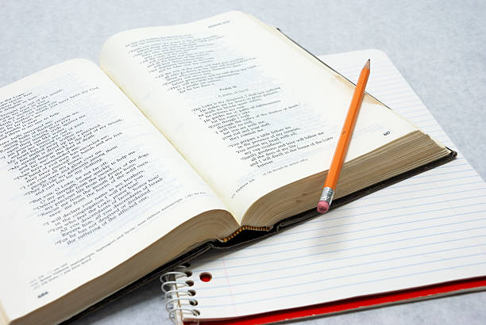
What gripper opening do I need for the pencil @ (344, 142)? -> 0.8 centimeters
What's the z-distance of the pencil @ (344, 142) from the camera? -> 51.9 centimeters
Would a 51 centimeters slot accommodate the notebook page @ (360, 231) widthwise? -> yes
5 centimeters wide hole, the book page @ (241, 102) pass or not -> no
